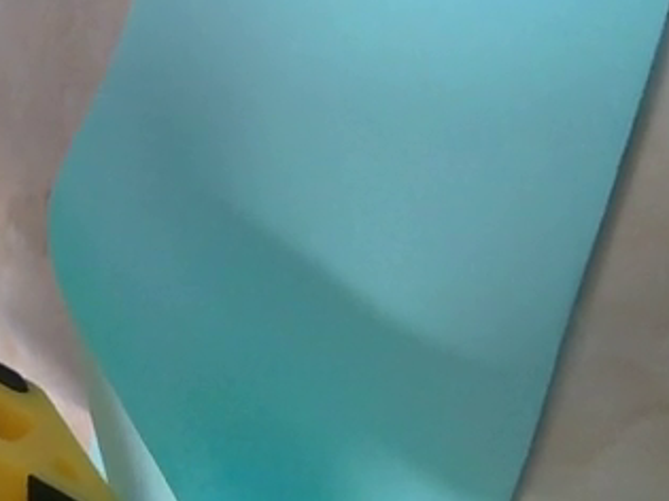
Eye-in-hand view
[request] Okay, the spot at <646, 18> versus the spot at <20, 438>: which one's closer to the camera?
[reply] the spot at <646, 18>
[request] Okay, the spot at <481, 274> versus the spot at <258, 257>: which one's closer to the camera?
[reply] the spot at <481, 274>
[request] Say the depth of the spot at <532, 109>. In metres, please. Roughly is fine.
[reply] approx. 0.10 metres
[request] What's the depth to the spot at <529, 92>? In metres, please. Roughly is fine.
[reply] approx. 0.10 metres
[request] What is the depth value of the spot at <391, 15>? In metres, please. Roughly is fine.
[reply] approx. 0.11 metres
[request] How far does the spot at <529, 92> sit from the spot at <20, 438>? In metres, please. Roughly is fine.
[reply] approx. 0.09 metres
